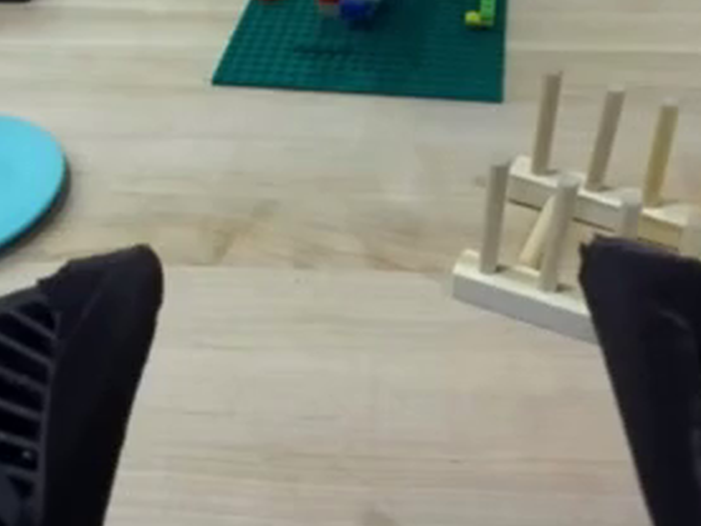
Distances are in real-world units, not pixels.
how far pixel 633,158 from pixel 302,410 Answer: Approx. 8.5 in
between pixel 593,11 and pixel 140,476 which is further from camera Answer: Pixel 593,11
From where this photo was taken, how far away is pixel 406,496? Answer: Approx. 12.8 in
